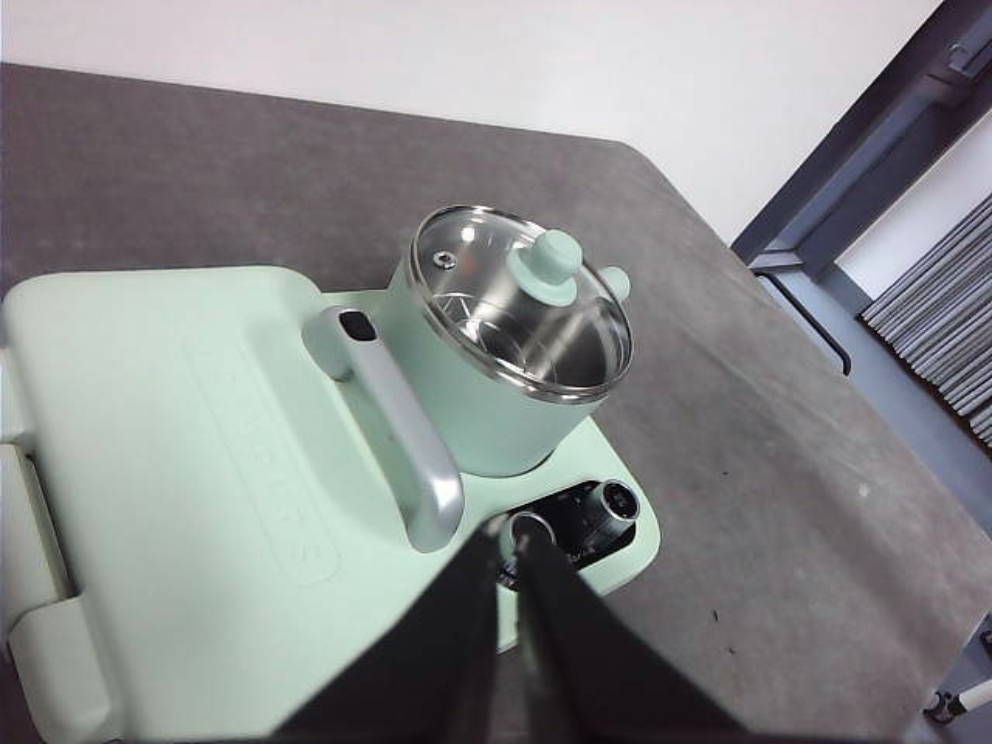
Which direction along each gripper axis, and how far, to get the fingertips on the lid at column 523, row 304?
Right 0.9 cm, then down 4.1 cm, then forward 31.5 cm.
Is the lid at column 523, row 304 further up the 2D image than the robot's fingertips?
Yes.
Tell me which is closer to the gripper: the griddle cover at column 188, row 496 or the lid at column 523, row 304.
The griddle cover.
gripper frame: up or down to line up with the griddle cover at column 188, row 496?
Down.
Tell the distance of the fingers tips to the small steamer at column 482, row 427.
28.5 cm.
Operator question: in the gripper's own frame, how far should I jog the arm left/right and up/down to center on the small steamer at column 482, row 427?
Left 1.5 cm, then down 10.1 cm.
